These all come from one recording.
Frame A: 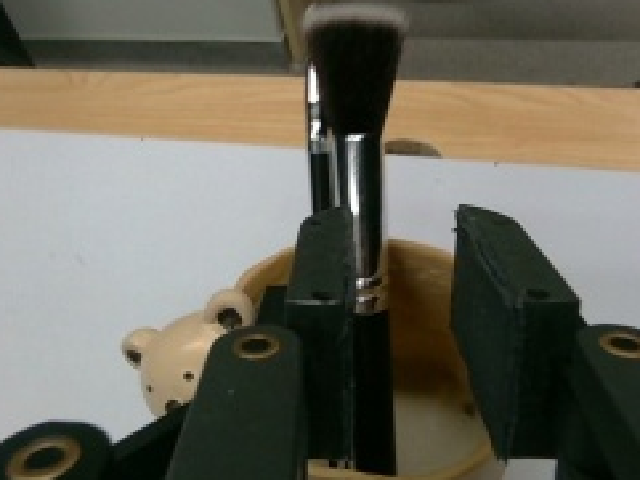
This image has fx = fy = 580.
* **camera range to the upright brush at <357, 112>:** 126 mm.
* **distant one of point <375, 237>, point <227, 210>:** Point <227, 210>.
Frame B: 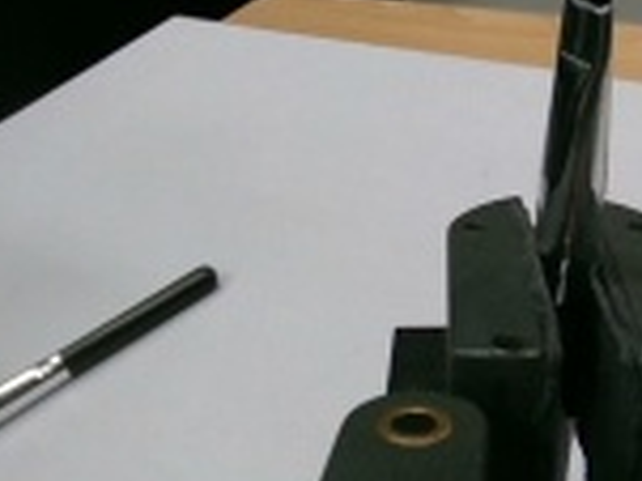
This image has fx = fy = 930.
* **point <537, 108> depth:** 469 mm.
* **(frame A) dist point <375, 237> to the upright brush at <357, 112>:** 28 mm.
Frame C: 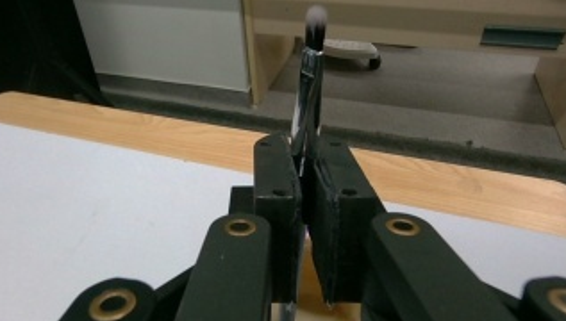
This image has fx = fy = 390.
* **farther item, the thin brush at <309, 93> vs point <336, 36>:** Point <336, 36>.
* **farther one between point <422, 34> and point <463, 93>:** Point <463, 93>.
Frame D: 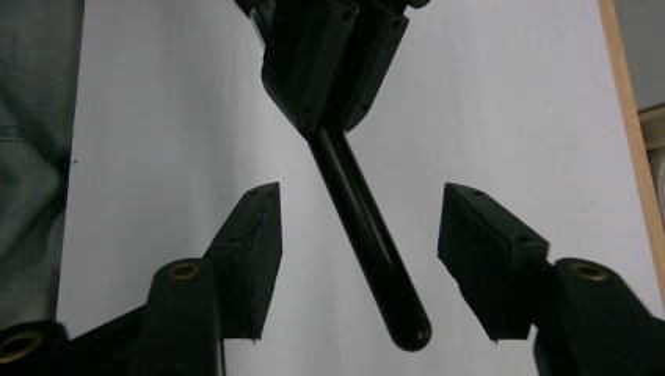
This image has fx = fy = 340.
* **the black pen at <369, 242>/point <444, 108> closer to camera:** The black pen at <369, 242>.
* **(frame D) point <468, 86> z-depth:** 276 mm.
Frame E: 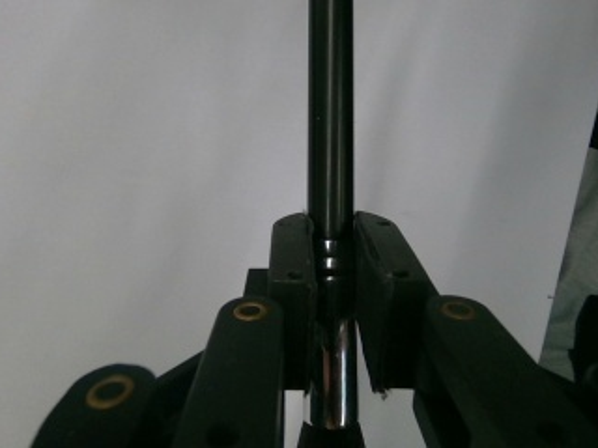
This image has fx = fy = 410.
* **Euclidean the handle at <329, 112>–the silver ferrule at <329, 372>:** 56 mm.
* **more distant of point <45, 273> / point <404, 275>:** Point <45, 273>.
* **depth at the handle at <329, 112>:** 88 mm.
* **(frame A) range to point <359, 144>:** 129 mm.
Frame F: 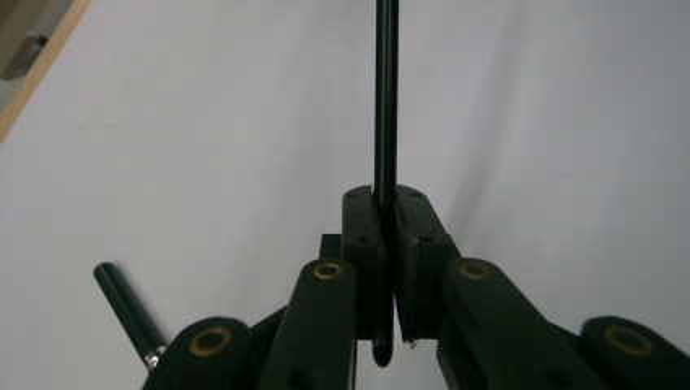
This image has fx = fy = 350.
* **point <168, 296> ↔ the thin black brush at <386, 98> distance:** 173 mm.
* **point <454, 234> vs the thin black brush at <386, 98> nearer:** The thin black brush at <386, 98>.
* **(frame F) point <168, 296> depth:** 196 mm.
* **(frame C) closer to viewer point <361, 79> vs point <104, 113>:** Point <104, 113>.
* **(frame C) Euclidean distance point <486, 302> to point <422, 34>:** 1387 mm.
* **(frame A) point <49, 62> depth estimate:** 1637 mm.
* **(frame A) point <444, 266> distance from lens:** 145 mm.
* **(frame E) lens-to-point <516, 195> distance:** 195 mm.
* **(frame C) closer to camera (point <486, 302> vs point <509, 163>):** Point <486, 302>.
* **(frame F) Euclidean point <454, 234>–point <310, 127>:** 97 mm.
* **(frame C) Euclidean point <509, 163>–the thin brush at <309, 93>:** 1477 mm.
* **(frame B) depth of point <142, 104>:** 611 mm.
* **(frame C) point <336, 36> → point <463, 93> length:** 681 mm.
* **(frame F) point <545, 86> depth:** 156 mm.
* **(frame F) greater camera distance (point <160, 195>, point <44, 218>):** Point <44, 218>.
